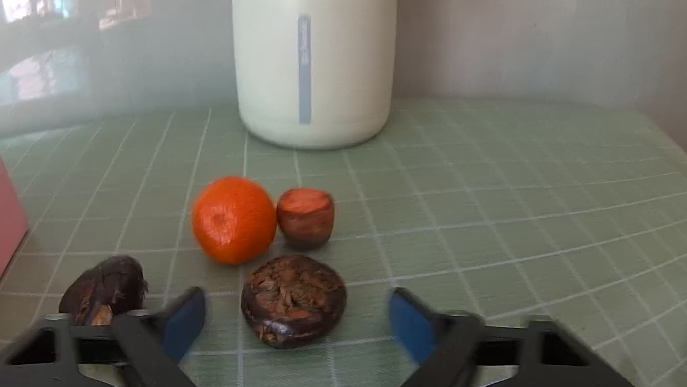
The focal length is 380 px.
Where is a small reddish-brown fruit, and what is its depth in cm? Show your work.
Location: (305, 214)
Endpoints: (277, 218), (334, 218)
Size in pixels = 334 - 277 = 57 px
Physical size ~ 2.7 cm
Distance = focal length * physical size / size in pixels = 380 * 2.7 / 57 = 18.0 cm
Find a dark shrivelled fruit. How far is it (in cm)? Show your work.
Location: (294, 297)
Endpoints: (252, 328), (334, 271)
Size in pixels = sqrt((334 - 252)**2 + (328 - 271)**2) = 100 px
Physical size ~ 4.0 cm
Distance = focal length * physical size / size in pixels = 380 * 4.0 / 100 = 15.2 cm
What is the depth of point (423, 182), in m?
0.242
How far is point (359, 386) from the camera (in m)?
0.131
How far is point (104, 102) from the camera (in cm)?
37.2
